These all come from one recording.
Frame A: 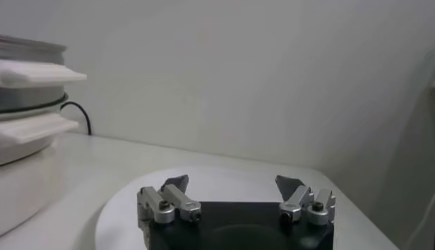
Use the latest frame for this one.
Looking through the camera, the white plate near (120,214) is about 30.3 cm away.
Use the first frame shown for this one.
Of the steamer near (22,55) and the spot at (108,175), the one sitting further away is the spot at (108,175).
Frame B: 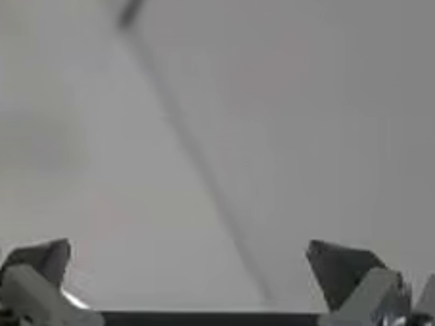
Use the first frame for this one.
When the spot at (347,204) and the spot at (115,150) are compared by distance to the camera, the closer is the spot at (347,204).
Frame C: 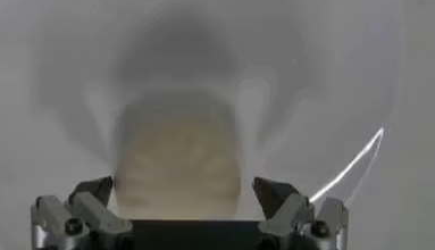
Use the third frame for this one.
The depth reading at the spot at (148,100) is 24.6 cm.
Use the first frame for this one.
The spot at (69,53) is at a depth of 57.7 cm.
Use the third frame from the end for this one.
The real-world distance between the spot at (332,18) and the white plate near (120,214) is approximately 57.9 cm.
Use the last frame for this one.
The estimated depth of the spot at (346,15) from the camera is 26.2 cm.
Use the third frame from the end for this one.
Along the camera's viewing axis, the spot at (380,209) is 65.3 cm out.
